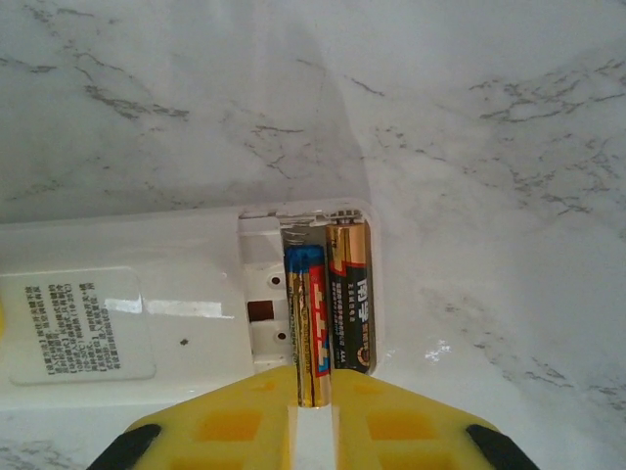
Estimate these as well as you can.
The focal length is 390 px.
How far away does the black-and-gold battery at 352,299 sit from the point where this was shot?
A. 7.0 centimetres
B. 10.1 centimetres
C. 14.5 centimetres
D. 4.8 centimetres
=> B
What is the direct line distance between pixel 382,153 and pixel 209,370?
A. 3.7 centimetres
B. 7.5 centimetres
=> B
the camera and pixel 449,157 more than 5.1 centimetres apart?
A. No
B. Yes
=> B
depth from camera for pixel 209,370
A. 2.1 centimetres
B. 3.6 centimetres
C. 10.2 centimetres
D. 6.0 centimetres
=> C
